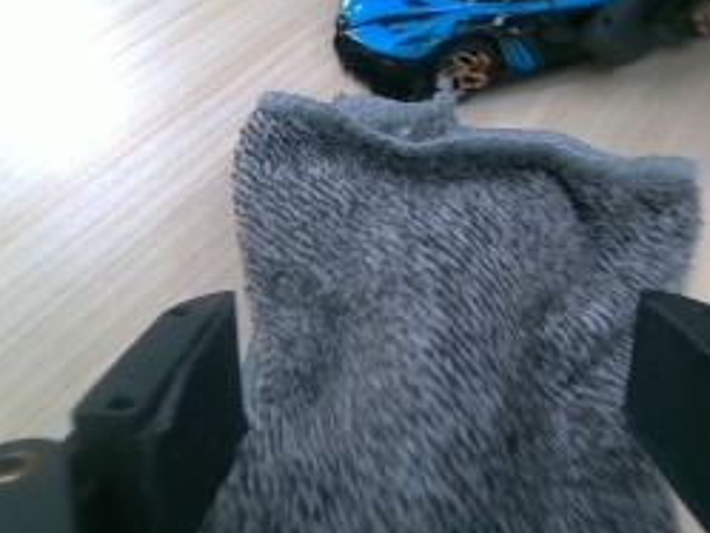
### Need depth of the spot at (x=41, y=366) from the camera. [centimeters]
About 15.5 cm.

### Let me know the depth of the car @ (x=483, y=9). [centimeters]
Around 19.7 cm.

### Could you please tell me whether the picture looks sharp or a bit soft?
A bit soft and blurry.

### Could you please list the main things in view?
A grey cloth, a blue toy car, gripper fingers and a light wooden surface.

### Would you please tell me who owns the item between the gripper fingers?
Sorry, the photo can't show that.

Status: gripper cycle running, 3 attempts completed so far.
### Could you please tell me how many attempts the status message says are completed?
The status message says 3 attempts are completed.

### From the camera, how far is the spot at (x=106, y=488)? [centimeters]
Maybe 6.7 cm.

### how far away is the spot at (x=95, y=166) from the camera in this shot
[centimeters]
It's 19.2 cm away.

